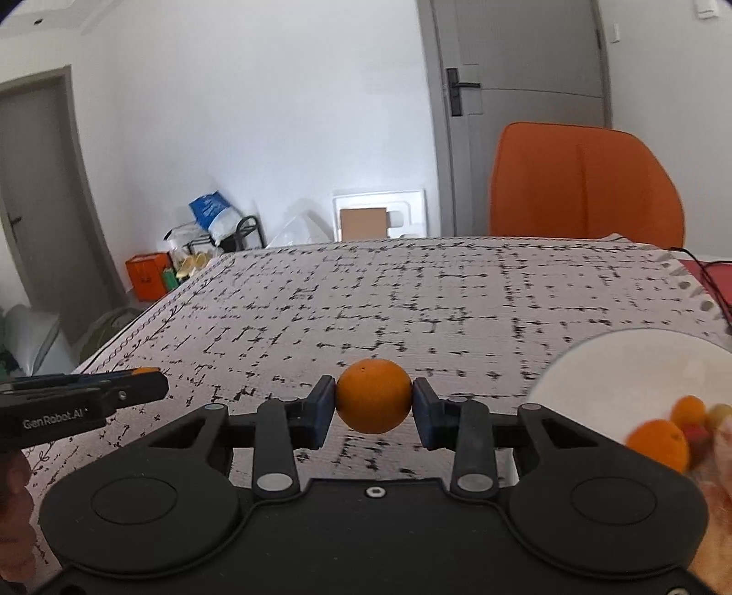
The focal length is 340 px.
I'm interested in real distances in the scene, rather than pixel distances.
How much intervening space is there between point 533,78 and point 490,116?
11.39 inches

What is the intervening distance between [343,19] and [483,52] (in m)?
0.668

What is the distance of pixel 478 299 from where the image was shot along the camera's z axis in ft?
0.987

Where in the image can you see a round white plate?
(618, 366)

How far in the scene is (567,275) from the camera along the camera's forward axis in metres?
0.313

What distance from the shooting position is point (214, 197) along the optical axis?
1728 millimetres

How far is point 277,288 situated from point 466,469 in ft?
1.133

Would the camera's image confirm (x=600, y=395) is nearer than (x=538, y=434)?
No

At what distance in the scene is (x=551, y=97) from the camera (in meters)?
1.189

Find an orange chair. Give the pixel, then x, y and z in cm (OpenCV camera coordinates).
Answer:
(586, 183), at (44.3, -24.9, 59.0)

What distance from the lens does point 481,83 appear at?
1.237 metres

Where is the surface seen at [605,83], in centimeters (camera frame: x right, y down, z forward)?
(106.0, -101.2, 106.0)

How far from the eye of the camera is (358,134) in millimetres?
1497

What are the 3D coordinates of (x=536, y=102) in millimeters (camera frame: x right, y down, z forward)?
(722, -899, 1222)

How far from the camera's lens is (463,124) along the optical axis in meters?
1.359

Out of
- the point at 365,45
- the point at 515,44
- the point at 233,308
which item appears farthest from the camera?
the point at 365,45

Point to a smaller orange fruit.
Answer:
[690,410]

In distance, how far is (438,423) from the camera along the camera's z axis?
3.63 inches

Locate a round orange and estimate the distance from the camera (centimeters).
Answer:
[374,395], 12.0 centimeters

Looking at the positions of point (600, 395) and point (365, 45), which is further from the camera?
point (365, 45)

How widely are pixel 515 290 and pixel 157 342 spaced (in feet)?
1.215
